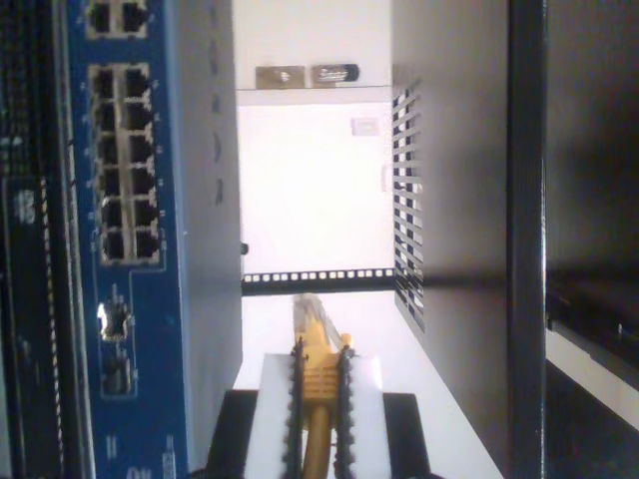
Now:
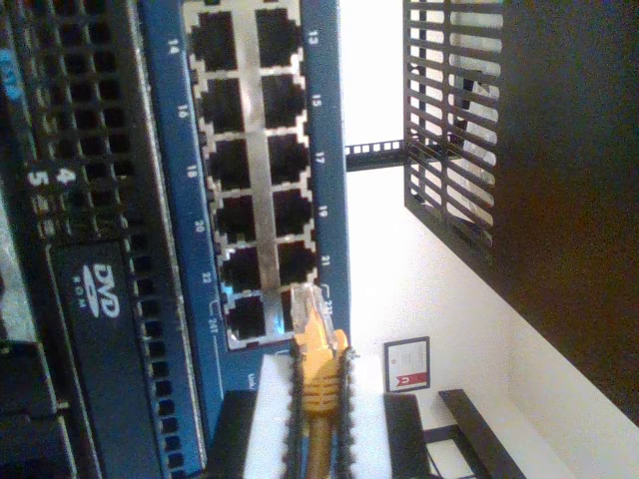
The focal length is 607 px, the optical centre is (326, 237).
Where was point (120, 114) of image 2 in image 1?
[46, 112]
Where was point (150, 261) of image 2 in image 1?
[54, 192]
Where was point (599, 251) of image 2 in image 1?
[454, 289]
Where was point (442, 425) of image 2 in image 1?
out of view
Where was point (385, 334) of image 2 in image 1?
out of view
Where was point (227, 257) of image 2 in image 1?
[104, 203]
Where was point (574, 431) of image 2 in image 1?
out of view
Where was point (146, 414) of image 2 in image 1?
[43, 287]
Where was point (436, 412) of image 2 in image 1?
out of view
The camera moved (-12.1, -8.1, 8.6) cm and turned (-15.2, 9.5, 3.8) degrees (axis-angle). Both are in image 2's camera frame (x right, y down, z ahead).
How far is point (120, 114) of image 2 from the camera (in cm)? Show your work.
Same point in image 1: (46, 112)
Lens distortion: small
Without the rotation = (46, 112) rotated by (15.2, -9.5, -3.8) degrees = (-141, -67)
Shift in x = -141 − 120 = -261 px
Pixels from centre = -141 − 326 = -467 px
Depth = (focal length × move right − pixels from centre × move ahead) ÷ shift = (607 × (-12.1) − (-467) × 8.6) ÷ (-261) = (-7344.7 − (-4016.2)) ÷ (-261) = -3328.5 ÷ (-261) = 12.8 cm
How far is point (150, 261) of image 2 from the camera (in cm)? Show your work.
Same point in image 1: (54, 192)
Lens distortion: small
Without the rotation = (54, 192) rotated by (15.2, -9.5, -3.8) degrees = (-107, 35)
Shift in x = -107 − 150 = -257 px
Pixels from centre = -107 − 326 = -433 px
Depth = (focal length × move right − pixels from centre × move ahead) ÷ shift = (607 × (-12.1) − (-433) × 8.6) ÷ (-257) = (-7344.7 − (-3723.8)) ÷ (-257) = -3620.9 ÷ (-257) = 14.1 cm
